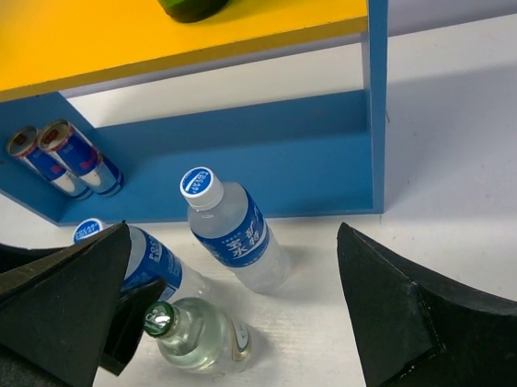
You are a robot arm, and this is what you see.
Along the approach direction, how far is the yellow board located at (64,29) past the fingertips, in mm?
249mm
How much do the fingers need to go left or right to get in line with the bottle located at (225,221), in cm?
left: 1.1cm
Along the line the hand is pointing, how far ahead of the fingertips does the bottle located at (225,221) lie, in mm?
92mm
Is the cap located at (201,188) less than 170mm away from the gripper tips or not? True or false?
true
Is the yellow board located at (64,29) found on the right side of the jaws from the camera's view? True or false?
false
